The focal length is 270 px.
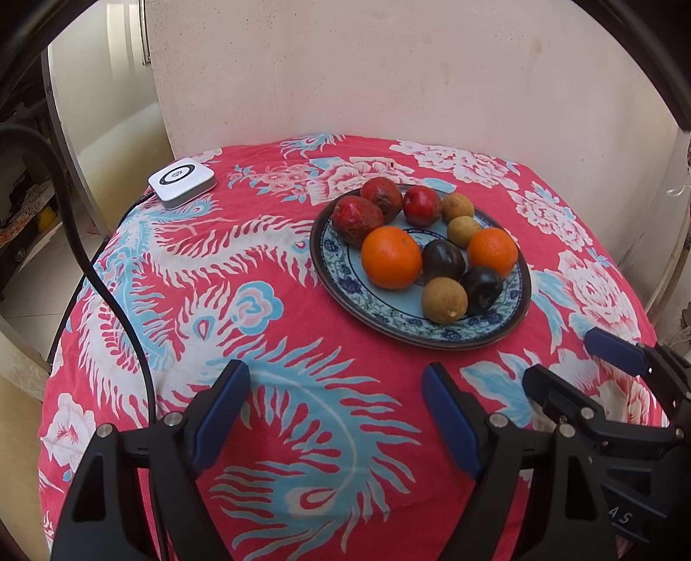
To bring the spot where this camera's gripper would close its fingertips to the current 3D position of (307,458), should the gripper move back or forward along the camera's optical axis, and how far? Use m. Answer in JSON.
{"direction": "back", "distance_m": 0.035}

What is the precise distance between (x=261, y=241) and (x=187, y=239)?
5.8 cm

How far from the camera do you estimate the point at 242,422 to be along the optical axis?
0.342 ft

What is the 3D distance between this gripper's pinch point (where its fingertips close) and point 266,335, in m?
0.04

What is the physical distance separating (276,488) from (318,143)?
0.33m

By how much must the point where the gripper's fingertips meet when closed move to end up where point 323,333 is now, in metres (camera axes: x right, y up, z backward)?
(-0.005, 0.016, -0.003)

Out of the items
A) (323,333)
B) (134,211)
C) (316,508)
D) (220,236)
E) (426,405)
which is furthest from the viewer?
(134,211)

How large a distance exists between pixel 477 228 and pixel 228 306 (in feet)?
0.55

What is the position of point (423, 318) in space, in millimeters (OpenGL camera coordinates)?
(48, -12, -135)

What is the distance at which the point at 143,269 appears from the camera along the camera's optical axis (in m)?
0.16

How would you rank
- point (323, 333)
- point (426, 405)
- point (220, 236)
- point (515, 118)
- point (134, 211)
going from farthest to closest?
point (515, 118)
point (134, 211)
point (220, 236)
point (323, 333)
point (426, 405)

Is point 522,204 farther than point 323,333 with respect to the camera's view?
Yes

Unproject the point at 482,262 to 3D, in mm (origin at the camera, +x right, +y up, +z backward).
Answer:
(88, 19, -138)

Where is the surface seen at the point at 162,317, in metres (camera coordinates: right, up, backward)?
(-0.104, -0.014, -0.137)

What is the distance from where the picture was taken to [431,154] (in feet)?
0.93

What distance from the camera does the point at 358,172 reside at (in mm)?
239

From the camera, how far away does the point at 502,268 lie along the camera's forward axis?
0.13 meters

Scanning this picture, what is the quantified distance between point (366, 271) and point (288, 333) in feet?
0.17

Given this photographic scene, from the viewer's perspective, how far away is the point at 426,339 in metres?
0.12

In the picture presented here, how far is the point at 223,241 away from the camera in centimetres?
17.4

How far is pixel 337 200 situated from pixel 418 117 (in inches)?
8.66

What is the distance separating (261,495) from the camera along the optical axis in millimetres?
84

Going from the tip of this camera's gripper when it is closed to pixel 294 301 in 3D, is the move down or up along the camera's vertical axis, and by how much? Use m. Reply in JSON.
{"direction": "up", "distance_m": 0.031}

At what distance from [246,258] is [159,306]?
0.07 metres

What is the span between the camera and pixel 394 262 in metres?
0.13

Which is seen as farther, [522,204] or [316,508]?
[522,204]

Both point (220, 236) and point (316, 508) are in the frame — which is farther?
point (220, 236)
